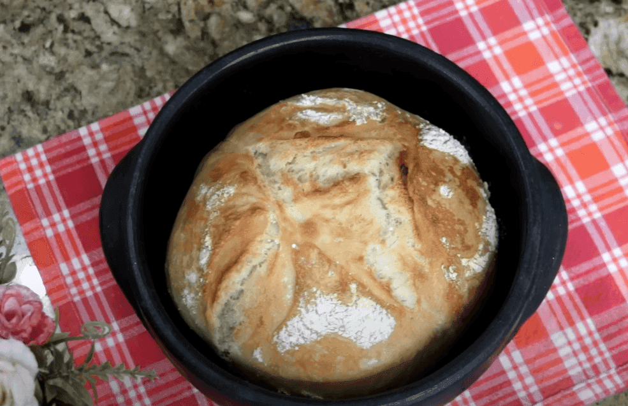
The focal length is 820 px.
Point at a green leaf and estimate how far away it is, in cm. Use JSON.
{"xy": [115, 371], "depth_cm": 49.9}
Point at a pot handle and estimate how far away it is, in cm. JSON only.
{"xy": [117, 223], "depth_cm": 52.7}
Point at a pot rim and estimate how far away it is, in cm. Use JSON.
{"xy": [443, 69], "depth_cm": 50.5}
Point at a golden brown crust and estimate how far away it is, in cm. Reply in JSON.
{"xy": [332, 244], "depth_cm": 48.4}
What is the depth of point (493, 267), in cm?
52.9
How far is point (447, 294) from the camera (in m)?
0.498
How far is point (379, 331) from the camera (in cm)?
48.7
